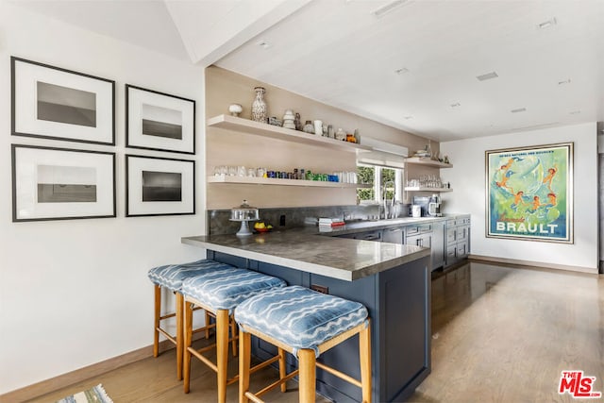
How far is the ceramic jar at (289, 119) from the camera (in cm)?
315.0
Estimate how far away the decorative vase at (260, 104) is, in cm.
295.9
